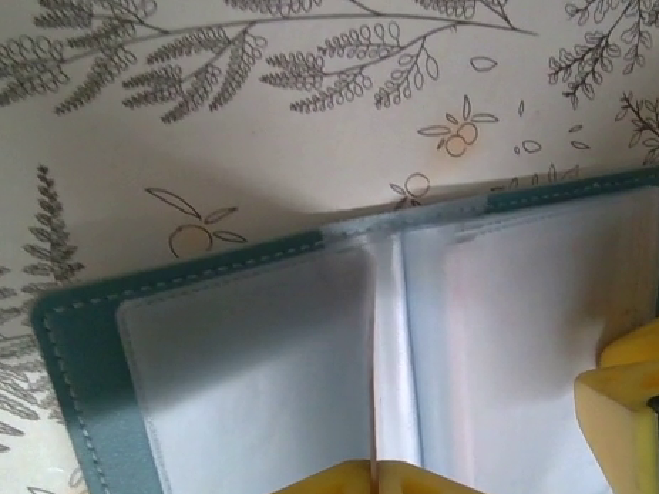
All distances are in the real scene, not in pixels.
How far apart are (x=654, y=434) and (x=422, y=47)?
92 millimetres

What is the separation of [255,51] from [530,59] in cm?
6.3

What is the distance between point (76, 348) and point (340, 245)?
0.199ft

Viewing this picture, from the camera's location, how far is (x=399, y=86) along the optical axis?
0.122 metres

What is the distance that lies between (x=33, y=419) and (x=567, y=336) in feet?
0.441

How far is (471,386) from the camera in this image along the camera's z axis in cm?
14.5

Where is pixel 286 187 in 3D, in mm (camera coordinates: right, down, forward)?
(-9, -13, 122)

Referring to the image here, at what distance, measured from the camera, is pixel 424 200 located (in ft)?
0.431

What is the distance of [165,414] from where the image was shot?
5.04 inches

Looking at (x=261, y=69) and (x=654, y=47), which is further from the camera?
(x=654, y=47)

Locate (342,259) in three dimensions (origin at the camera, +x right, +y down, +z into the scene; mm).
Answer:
(3, 3, 128)

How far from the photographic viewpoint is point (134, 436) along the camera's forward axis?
0.128 m

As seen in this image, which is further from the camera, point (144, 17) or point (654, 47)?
point (654, 47)

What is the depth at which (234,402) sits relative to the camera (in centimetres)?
13.1

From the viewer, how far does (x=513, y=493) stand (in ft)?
0.523

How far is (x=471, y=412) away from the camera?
147 millimetres

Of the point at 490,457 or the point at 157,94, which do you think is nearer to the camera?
the point at 157,94
